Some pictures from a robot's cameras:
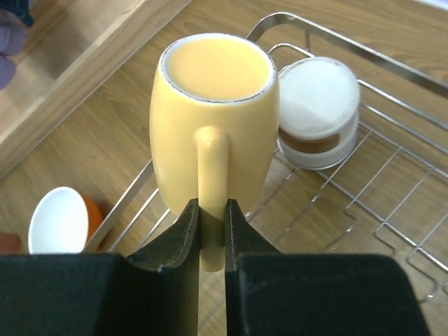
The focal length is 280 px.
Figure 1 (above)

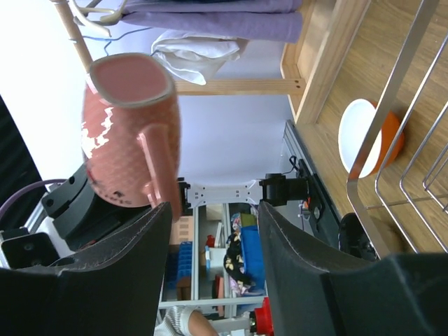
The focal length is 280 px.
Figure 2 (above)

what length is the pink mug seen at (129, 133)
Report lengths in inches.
~4.0 inches

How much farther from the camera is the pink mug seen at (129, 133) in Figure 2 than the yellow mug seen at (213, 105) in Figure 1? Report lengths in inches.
1.3 inches

